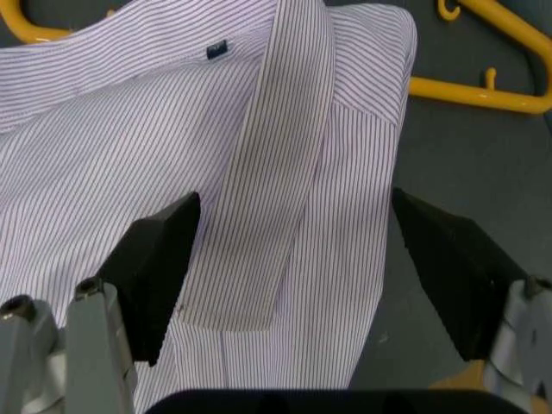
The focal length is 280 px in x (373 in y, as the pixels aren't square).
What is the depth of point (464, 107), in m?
0.23
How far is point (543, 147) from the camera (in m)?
0.24
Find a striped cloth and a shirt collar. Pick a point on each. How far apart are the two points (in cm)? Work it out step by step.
Striped cloth: pixel (122, 121), depth ≈ 14.6 cm
Shirt collar: pixel (236, 272), depth ≈ 15.1 cm
Offset in the image plane ≈ 8.5 cm
Depth offset = 15.1 - 14.6 = 0.5 cm
Distance = √(offset in the image plane² + depth offset²) = √(8.5² + 0.5²) = 8.5 cm
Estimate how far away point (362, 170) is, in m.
0.15
